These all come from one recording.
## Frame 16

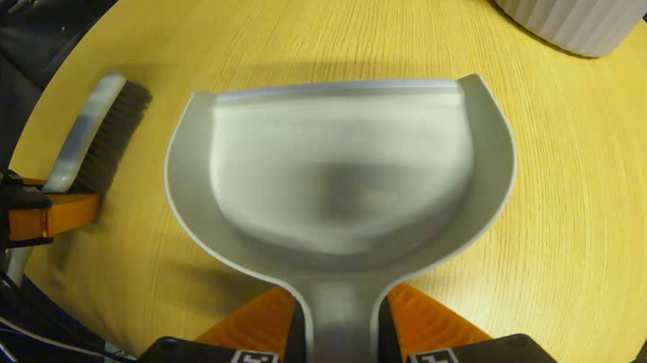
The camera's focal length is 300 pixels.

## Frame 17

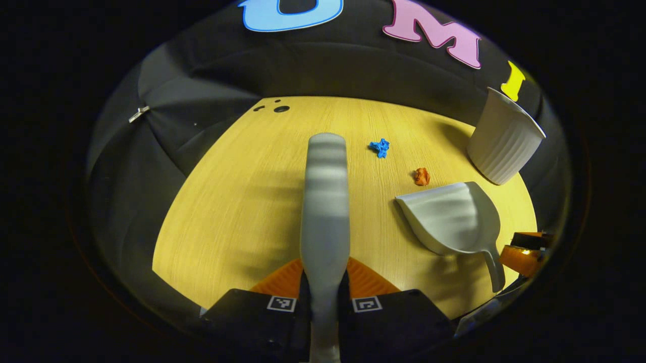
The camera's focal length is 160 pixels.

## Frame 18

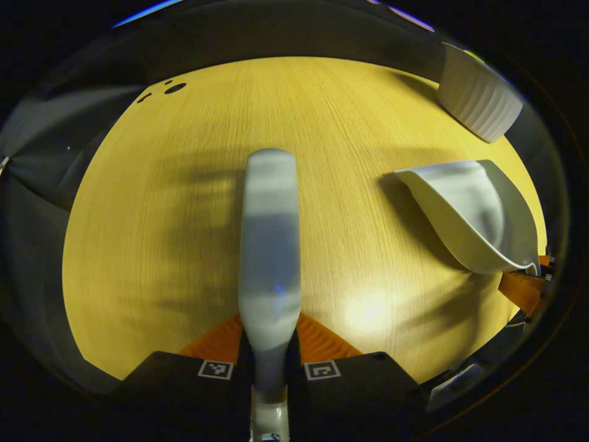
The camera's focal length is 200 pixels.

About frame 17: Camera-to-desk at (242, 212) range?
246 mm.
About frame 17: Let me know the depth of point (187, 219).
231 mm.
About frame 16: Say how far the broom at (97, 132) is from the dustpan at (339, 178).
226 mm.
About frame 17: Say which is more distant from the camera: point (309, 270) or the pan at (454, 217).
The pan at (454, 217).
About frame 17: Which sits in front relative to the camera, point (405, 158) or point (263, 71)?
Point (405, 158).
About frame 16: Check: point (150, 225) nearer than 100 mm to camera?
No.
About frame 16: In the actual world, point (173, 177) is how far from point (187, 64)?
189 mm.
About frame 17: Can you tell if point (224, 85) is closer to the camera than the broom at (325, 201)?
No.
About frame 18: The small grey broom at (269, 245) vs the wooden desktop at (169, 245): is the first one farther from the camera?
No.
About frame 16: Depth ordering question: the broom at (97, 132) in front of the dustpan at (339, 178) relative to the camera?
No.
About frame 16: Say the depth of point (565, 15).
164 mm.
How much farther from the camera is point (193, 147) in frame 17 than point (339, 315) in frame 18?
326 mm.
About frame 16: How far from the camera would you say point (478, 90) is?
154 mm.
